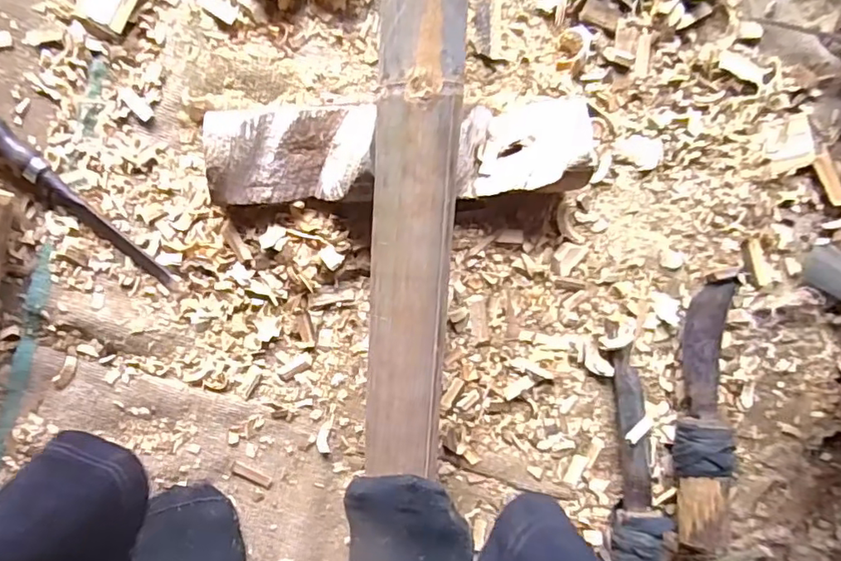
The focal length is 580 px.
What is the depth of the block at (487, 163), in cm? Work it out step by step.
Edge pixels: (203, 158), (596, 148)
Actual size ≈ 31.6 cm
Size in the image = √((596 - 203)² + (158 - 148)²) = 393 px
Distance = focal length · actual size / size in the image = 580 · 31.6 / 393 = 46.6 cm
